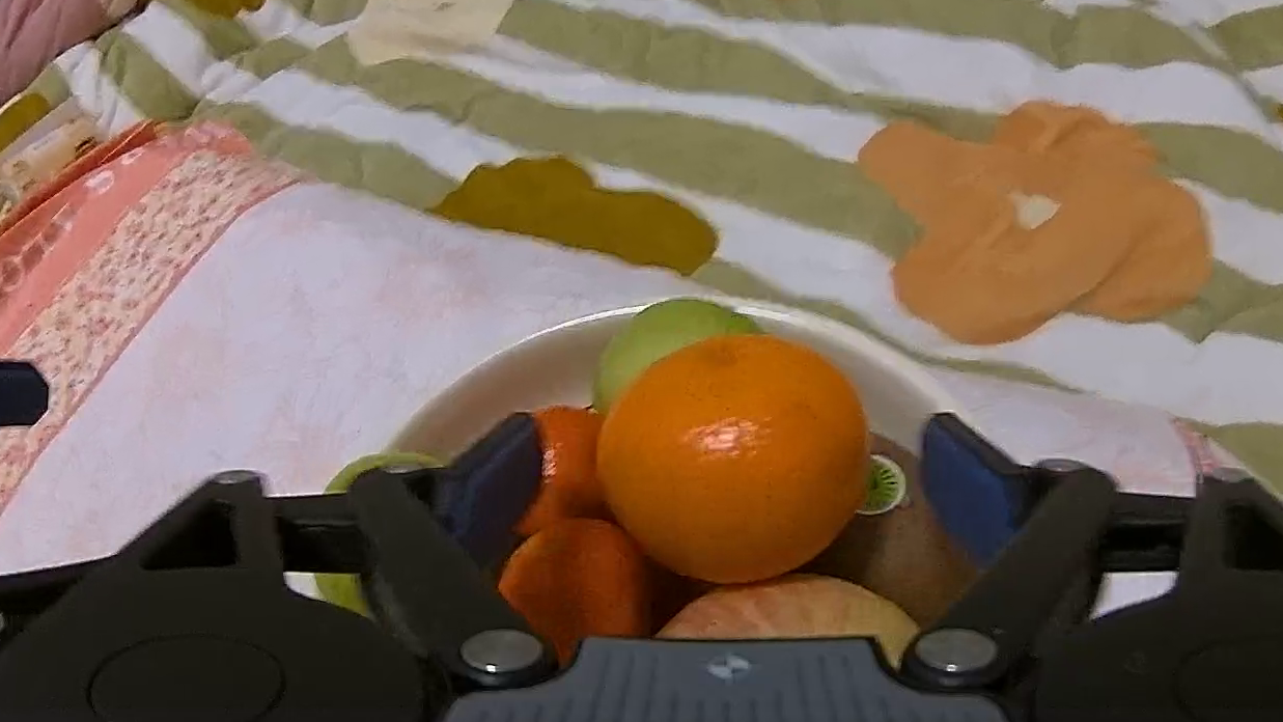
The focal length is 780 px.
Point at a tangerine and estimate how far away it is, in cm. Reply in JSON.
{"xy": [734, 454], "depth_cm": 14.5}
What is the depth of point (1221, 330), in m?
0.447
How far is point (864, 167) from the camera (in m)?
0.585
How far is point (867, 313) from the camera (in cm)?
50.6
